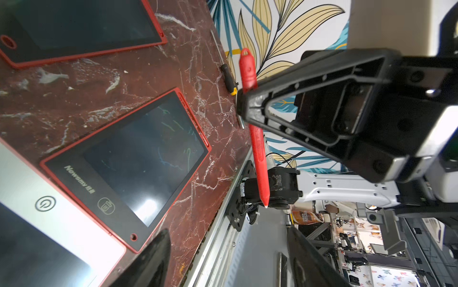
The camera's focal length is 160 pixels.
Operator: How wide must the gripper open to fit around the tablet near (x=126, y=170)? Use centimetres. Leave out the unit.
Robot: 14.4
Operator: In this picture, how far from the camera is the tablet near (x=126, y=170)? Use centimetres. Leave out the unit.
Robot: 21.3
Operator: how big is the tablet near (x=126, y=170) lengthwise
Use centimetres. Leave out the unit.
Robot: 23.0
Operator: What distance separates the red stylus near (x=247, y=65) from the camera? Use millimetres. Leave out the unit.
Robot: 86
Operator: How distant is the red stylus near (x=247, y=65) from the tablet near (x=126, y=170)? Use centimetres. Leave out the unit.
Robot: 20.7
